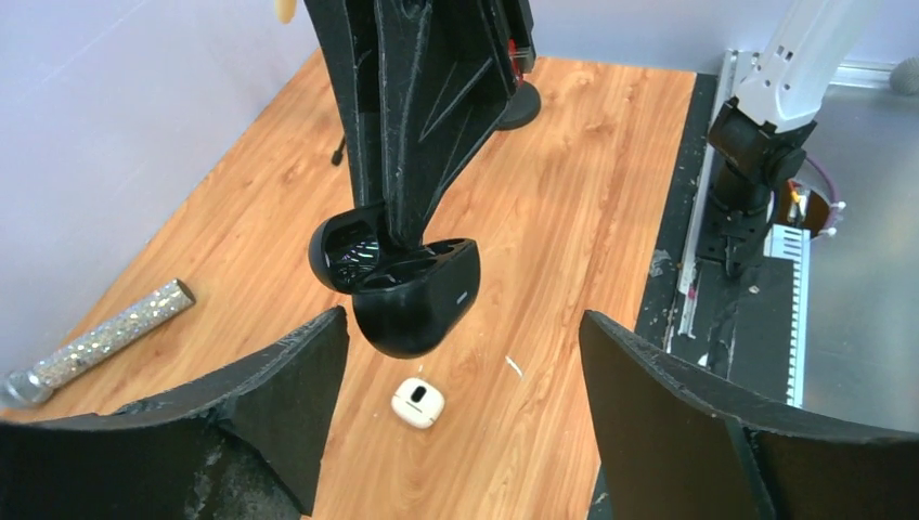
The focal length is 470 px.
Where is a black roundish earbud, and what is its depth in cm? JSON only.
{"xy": [410, 286], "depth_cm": 12.7}
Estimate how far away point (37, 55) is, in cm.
53.6
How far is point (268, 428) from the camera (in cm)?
8.7
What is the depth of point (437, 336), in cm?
13.3
